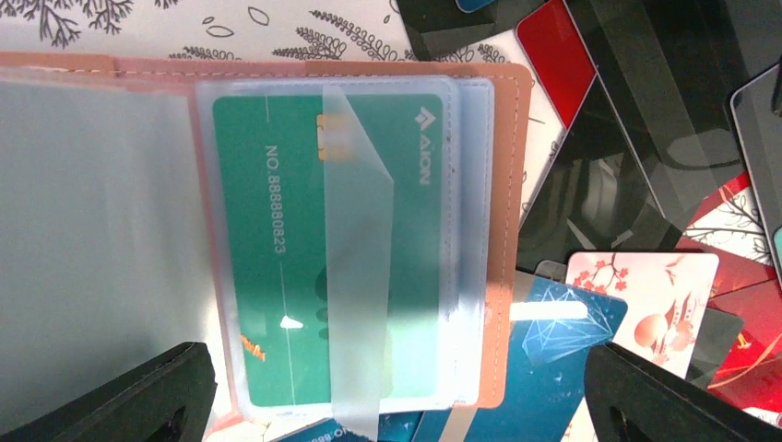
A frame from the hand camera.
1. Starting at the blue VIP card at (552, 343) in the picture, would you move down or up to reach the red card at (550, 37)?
Up
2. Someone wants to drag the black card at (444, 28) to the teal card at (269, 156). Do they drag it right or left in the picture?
Left
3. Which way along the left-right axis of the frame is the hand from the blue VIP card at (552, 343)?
Left
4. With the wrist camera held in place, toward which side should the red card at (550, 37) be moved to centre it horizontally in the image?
Left
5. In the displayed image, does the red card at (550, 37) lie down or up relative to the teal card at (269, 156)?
Up
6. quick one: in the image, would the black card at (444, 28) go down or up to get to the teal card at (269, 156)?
Down
